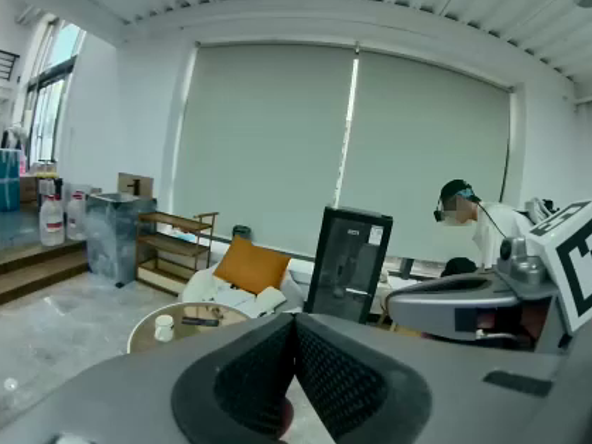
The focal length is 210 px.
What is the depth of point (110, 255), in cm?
161.6
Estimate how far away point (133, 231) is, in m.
1.760
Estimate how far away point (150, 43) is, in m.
1.880
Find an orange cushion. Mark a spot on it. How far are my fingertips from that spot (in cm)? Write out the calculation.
Where the fingertips would meet: pixel (301, 307), depth ≈ 11.0 cm
Orange cushion: pixel (252, 269), depth ≈ 169.1 cm
Ahead = object depth - fingertip depth = 169.1 - 11.0 = 158.1 cm
Right of the fingertips ≈ -29.5 cm
Down from the fingertips ≈ 43.8 cm
Distance = √(ahead² + right² + down²) = √(158.1² + (-29.5)² + 43.8²) = 166.7 cm
